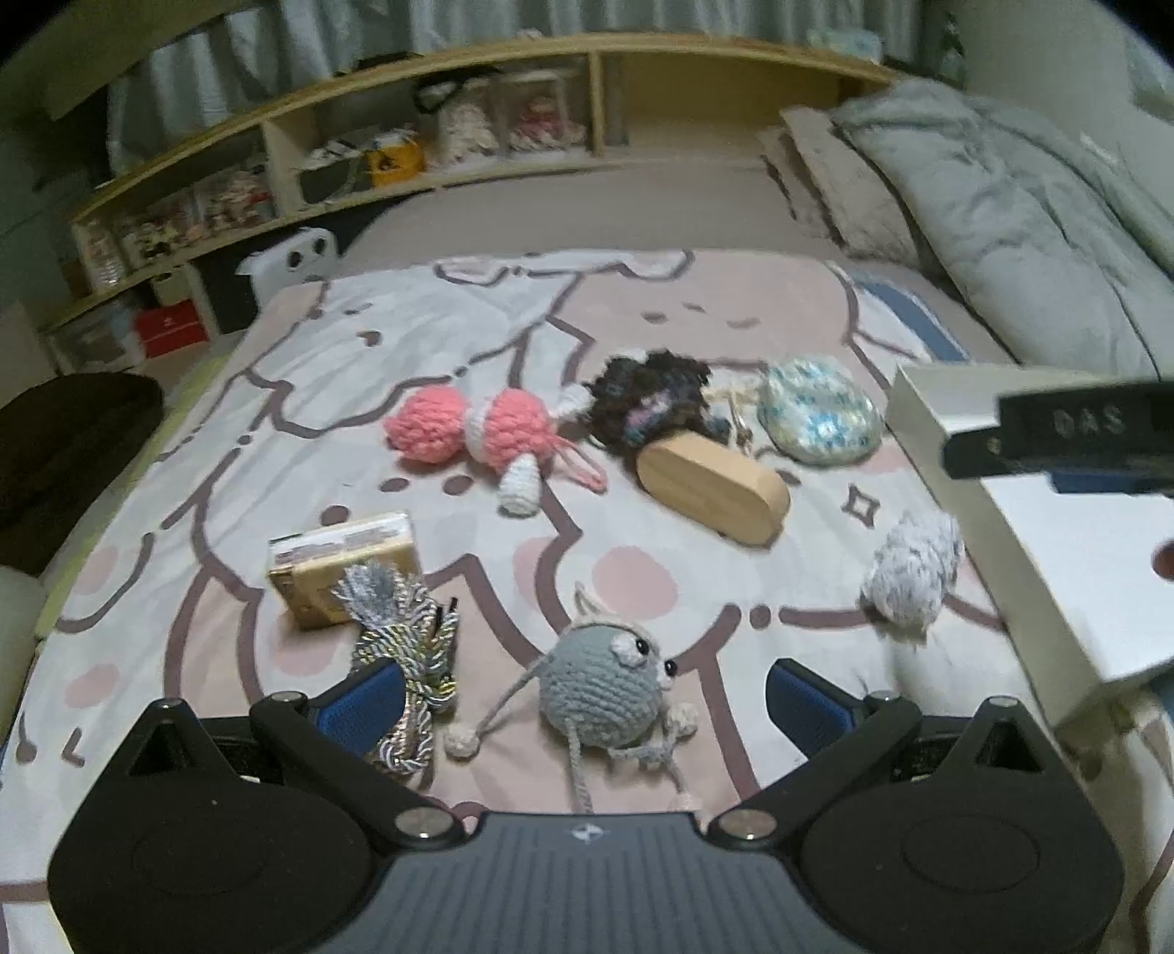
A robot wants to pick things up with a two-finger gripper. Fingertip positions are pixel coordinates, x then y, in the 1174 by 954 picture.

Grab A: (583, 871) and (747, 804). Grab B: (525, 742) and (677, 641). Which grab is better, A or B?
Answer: B

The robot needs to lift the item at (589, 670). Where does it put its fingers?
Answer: [[507, 717], [704, 671]]

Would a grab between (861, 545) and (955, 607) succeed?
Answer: Yes

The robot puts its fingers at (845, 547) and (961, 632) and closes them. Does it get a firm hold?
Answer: Yes

